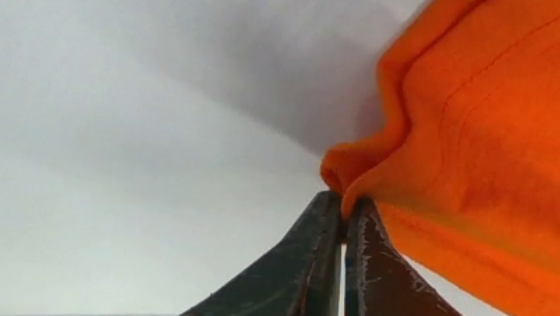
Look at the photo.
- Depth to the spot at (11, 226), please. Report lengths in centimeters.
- ~18.4 cm
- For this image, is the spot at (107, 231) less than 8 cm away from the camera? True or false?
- False
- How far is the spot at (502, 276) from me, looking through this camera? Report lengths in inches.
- ~6.9 in
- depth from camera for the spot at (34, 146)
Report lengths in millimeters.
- ~164 mm
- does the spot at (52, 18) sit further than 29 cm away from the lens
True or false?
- False
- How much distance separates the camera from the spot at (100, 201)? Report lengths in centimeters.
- ~17.5 cm
